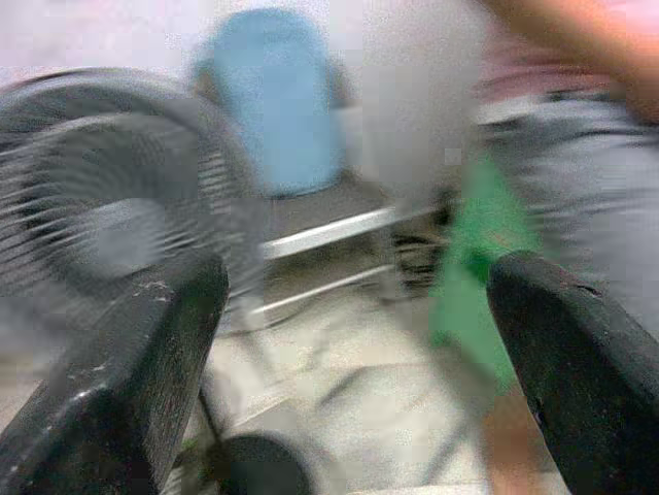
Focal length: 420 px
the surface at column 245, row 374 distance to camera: 1.05 meters.
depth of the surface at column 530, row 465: 0.79 meters.
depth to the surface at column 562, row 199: 0.58 meters.
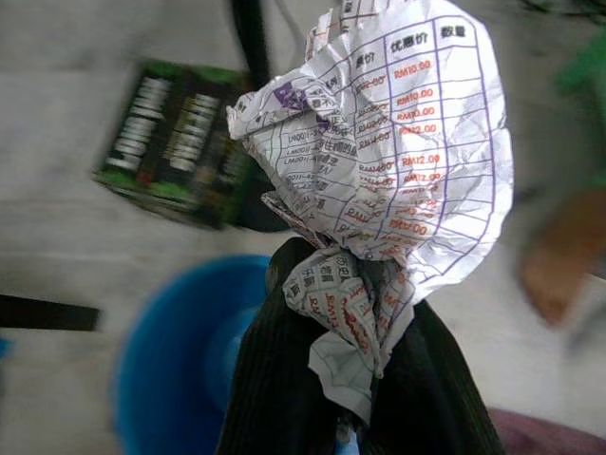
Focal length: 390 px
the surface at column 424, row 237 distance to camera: 0.06 meters.
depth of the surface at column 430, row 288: 0.06 meters.
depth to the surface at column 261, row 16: 0.40 meters.
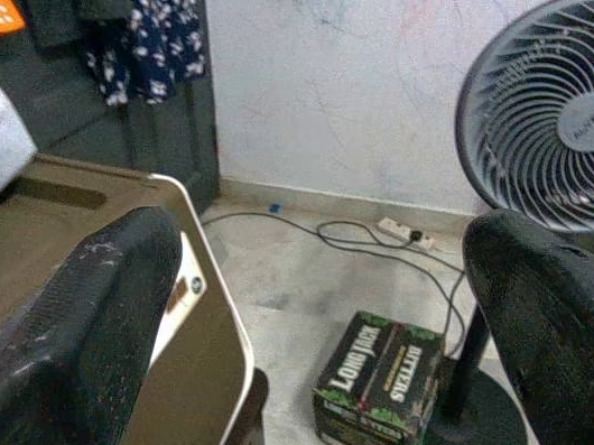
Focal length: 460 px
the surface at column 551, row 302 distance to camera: 0.07 meters.
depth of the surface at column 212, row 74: 1.36 meters.
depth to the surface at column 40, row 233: 0.29 meters.
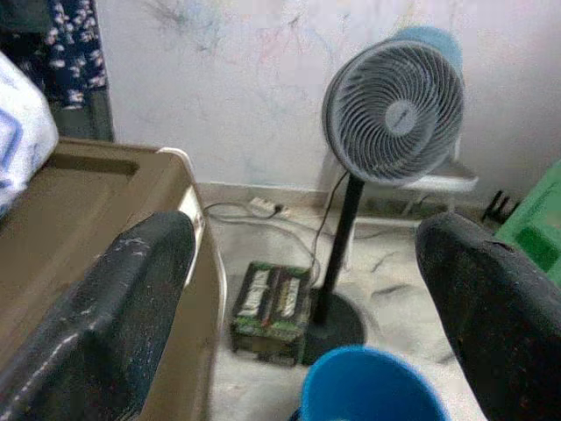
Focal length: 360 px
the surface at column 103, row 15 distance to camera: 1.18 meters.
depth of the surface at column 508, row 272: 0.07 meters.
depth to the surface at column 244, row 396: 0.87 meters.
